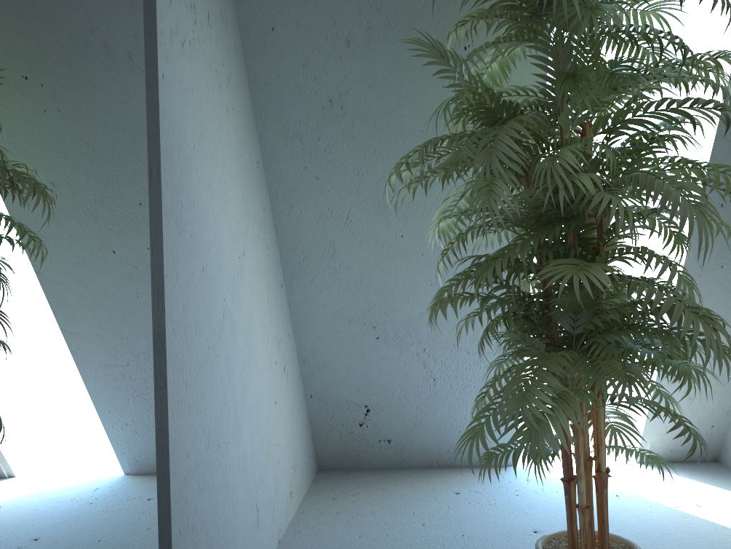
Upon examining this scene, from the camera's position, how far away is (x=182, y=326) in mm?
1638

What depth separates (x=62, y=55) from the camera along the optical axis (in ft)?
3.75

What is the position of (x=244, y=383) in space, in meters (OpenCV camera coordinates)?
(-0.41, 0.37, 2.20)

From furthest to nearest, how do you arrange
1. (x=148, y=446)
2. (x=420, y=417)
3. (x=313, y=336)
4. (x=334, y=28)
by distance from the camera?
(x=420, y=417) > (x=313, y=336) > (x=334, y=28) > (x=148, y=446)

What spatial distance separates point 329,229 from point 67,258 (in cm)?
172

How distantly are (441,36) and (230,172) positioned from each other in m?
0.91

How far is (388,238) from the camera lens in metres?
2.82

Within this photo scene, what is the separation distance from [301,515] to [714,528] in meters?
1.73

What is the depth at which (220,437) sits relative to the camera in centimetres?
191

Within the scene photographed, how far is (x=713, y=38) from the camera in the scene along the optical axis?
2.48 metres

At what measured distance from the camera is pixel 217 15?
6.80ft

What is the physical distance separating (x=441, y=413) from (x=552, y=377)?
2012 mm

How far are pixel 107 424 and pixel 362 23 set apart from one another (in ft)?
5.46

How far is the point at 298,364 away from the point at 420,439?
839mm

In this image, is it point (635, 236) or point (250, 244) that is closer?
point (635, 236)

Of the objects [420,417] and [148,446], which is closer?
[148,446]

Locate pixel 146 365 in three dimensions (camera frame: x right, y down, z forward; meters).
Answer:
(-0.49, 0.20, 1.44)

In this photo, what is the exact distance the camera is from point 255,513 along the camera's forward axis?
7.46ft

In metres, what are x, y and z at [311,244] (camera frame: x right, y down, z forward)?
(-0.24, -0.13, 2.85)

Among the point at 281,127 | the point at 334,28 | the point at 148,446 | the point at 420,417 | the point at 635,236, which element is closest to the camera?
the point at 148,446

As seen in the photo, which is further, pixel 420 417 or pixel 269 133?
pixel 420 417

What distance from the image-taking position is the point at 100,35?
4.24 ft

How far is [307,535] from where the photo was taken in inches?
106
